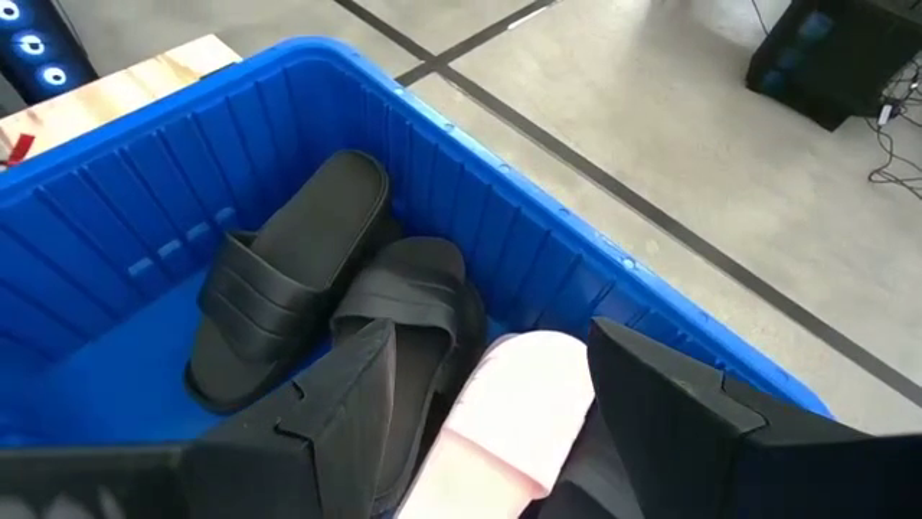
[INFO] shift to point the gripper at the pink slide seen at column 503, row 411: right 0.025 m and down 0.191 m
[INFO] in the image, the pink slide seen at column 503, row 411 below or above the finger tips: below
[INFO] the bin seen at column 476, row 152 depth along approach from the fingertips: 0.312 m
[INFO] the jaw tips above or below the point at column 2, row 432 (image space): above
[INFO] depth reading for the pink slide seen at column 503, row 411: 0.374 m
